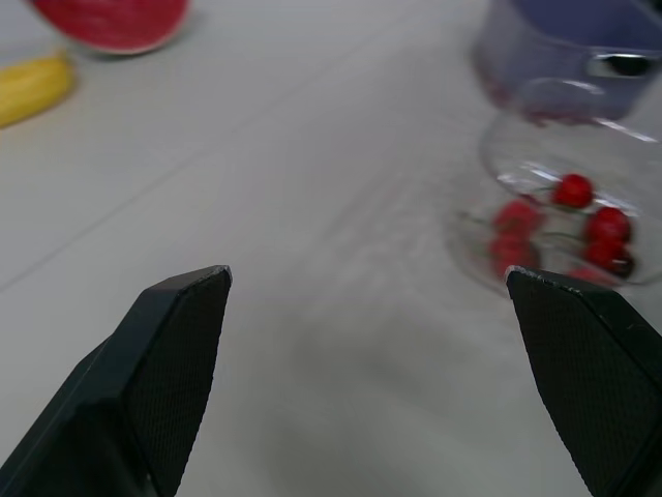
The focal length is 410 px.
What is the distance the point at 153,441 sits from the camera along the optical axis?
62 mm

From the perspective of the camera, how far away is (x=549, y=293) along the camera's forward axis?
83 mm

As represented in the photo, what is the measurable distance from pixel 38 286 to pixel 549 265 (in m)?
0.314

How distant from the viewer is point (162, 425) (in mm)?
65

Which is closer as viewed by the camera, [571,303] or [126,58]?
[571,303]

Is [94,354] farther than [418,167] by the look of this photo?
No

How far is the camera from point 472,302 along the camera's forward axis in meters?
0.249

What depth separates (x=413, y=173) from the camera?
1.036ft

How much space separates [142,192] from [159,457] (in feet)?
0.821

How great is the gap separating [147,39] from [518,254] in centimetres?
37.0

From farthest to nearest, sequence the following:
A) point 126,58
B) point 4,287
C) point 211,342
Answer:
1. point 126,58
2. point 4,287
3. point 211,342

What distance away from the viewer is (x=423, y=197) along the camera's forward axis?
0.987 ft

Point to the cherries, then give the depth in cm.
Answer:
(564, 222), 30.4 cm

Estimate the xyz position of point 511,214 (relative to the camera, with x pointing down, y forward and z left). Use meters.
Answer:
(-0.027, 0.303, -0.130)

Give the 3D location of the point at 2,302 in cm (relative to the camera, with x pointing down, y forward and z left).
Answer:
(2.7, 21.8, 18.0)

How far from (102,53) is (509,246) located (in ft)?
1.321

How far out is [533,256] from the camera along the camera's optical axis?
0.916 feet

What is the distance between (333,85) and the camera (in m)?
0.386
